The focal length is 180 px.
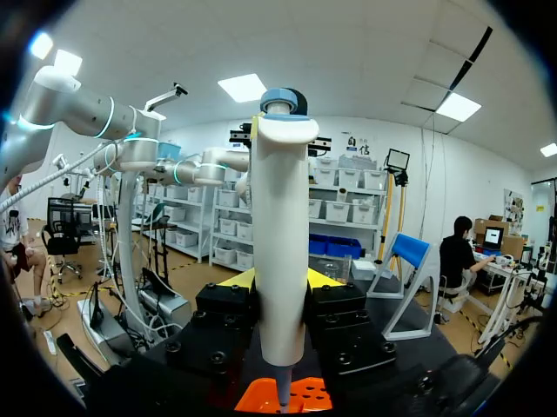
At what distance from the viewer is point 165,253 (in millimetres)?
1584

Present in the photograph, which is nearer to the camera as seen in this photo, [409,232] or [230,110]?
[409,232]

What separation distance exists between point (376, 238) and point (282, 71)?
8.374 ft

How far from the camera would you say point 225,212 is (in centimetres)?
310.1

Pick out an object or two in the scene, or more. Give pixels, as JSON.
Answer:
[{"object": "blue-grey cap", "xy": [279, 95]}]

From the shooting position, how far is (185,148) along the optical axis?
3.582 metres

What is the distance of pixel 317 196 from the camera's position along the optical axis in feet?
8.649

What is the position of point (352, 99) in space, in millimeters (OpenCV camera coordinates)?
(989, -1448, 2135)

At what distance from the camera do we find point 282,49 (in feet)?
4.584

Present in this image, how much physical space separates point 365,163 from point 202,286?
2.793 metres

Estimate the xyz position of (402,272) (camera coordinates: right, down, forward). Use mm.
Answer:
(1818, 1050, 2192)

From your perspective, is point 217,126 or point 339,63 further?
point 217,126

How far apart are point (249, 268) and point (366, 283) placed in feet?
6.538

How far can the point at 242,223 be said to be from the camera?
244.8 cm

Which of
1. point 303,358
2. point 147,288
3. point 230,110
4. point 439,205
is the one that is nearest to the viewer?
point 303,358

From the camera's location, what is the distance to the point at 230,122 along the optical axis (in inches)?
128.75

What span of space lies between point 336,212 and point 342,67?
1.690 m

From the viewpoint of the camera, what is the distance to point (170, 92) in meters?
0.676
